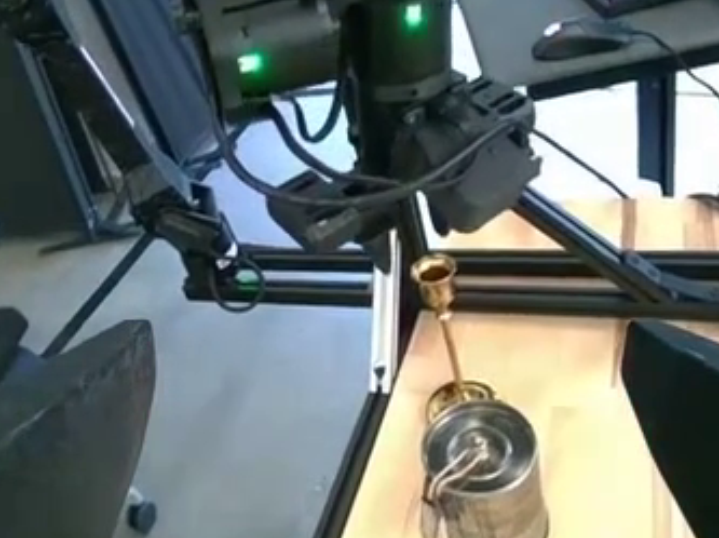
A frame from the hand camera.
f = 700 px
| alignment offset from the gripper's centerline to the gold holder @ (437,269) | right 6.3 cm, then down 15.7 cm |
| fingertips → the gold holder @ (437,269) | 41.6 cm |
